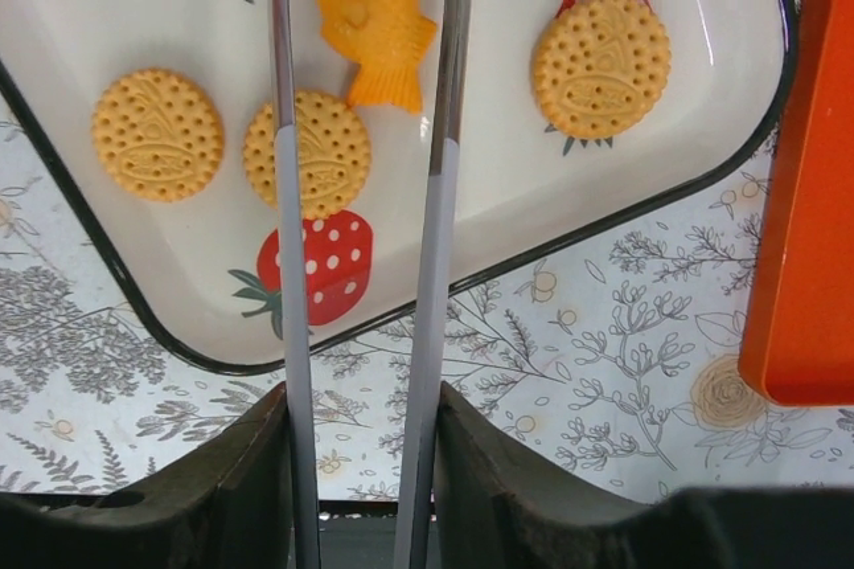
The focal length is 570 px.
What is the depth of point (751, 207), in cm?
23.6
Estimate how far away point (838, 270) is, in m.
0.242
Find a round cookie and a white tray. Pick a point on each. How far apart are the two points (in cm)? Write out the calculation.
Round cookie: at (157, 125), depth ≈ 21.2 cm
White tray: at (546, 195), depth ≈ 23.0 cm
Difference in the image plane ≈ 15.2 cm
Depth difference = 23.0 - 21.2 = 1.8 cm
Total distance = sqrt(difference in the image plane^2 + depth difference^2) = sqrt(15.2^2 + 1.8^2) = 15.3 cm
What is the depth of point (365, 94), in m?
0.211
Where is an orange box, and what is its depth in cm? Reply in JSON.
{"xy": [830, 353], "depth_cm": 25.5}
